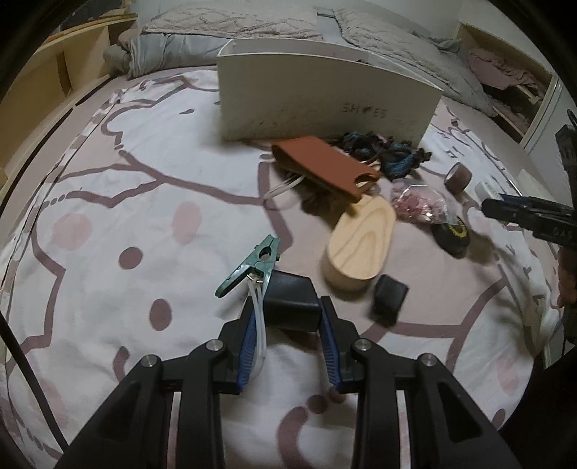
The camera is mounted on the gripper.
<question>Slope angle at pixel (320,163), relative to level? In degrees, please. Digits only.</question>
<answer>9</answer>
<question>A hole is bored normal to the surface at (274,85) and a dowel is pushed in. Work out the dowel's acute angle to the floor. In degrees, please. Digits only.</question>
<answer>4</answer>
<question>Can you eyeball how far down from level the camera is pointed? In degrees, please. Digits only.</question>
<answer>51</answer>
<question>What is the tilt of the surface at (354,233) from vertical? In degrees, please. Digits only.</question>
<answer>86</answer>
